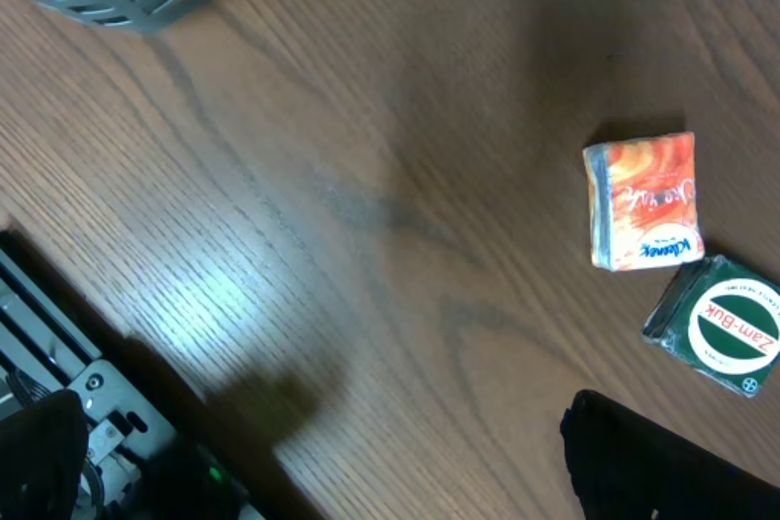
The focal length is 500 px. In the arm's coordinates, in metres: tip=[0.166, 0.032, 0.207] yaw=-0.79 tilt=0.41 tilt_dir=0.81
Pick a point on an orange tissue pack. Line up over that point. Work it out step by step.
Orange tissue pack: at (641, 169)
Going straight down, the gripper lands at: (322, 282)
Gap right in the picture ≈ 0.175 m
Gap up in the picture ≈ 0.069 m
Picture right, in the arm's axes = (cos(yaw), sin(yaw)) = (cos(-0.79), sin(-0.79)) = (0.704, -0.710)
Picture up, in the arm's axes = (-sin(yaw), cos(yaw)) = (0.710, 0.704)
Move = gap right × picture right + gap up × picture up = 0.175 × (0.704, -0.710) + 0.069 × (0.710, 0.704) = (0.172, -0.076) m
New position = tip + move = (0.166, 0.032) + (0.172, -0.076) = (0.338, -0.044) m
Length of the move = √(0.172² + (-0.076)²) = 0.188 m
Lined up to begin with (within 0.02 m)? 0.188 ≥ 0.02, so no
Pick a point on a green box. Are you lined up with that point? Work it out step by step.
Green box: at (725, 320)
Going straight down, the gripper lands at: (322, 282)
Gap right in the picture ≈ 0.231 m
Gap up in the picture ≈ -0.017 m
Picture right, in the arm's axes = (cos(yaw), sin(yaw)) = (cos(-0.79), sin(-0.79)) = (0.704, -0.710)
Picture up, in the arm's axes = (-sin(yaw), cos(yaw)) = (0.710, 0.704)
Move = gap right × picture right + gap up × picture up = 0.231 × (0.704, -0.710) + (-0.017) × (0.710, 0.704) = (0.151, -0.176) m
New position = tip + move = (0.166, 0.032) + (0.151, -0.176) = (0.317, -0.144) m
Length of the move = √(0.151² + (-0.176)²) = 0.232 m
Lined up (within 0.02 m)? 0.232 ≥ 0.02, so no
